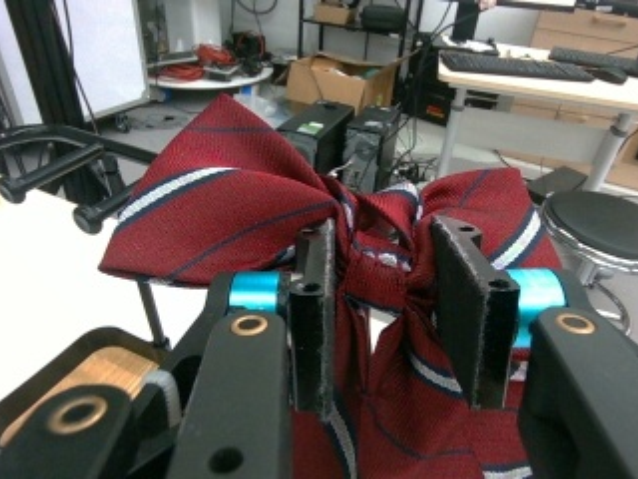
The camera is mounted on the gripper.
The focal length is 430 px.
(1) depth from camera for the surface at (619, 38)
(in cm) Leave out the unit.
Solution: 182.8
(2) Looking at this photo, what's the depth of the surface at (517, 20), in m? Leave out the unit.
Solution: 2.115
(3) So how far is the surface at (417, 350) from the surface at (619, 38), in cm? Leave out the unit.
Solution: 235.0
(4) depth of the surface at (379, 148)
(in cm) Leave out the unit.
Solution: 163.5
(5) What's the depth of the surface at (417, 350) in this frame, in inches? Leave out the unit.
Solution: 3.5
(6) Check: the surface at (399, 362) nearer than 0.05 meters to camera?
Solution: Nope
